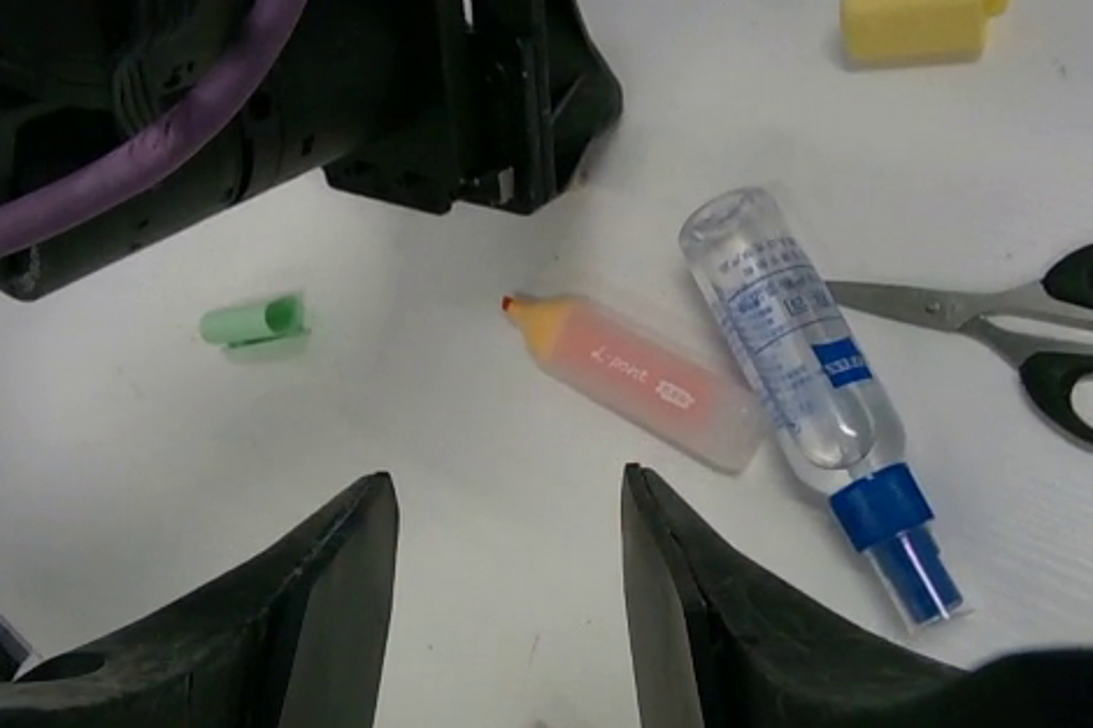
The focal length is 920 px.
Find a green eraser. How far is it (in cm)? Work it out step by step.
Location: (268, 319)
Edges: (200, 331), (304, 314)
Size in the image = sqrt((304 - 200)^2 + (331 - 314)^2) = 105 px
Real size ≈ 4.5 cm
Distance from the camera = focal length * real size / size in the image = 920 * 4.5 / 105 = 39.4 cm
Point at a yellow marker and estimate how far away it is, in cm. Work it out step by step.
Location: (924, 17)
Edges: (843, 21), (1001, 11)
Size in the image = sqrt((1001 - 843)^2 + (21 - 11)^2) = 158 px
Real size ≈ 4.3 cm
Distance from the camera = focal length * real size / size in the image = 920 * 4.3 / 158 = 25.0 cm
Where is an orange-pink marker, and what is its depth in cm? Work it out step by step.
Location: (589, 347)
Edges: (612, 408), (653, 335)
Size in the image = sqrt((653 - 612)^2 + (408 - 335)^2) = 84 px
Real size ≈ 2.7 cm
Distance from the camera = focal length * real size / size in the image = 920 * 2.7 / 84 = 29.6 cm
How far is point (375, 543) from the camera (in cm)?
12.1
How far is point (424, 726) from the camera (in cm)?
31.3
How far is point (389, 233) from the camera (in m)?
0.365
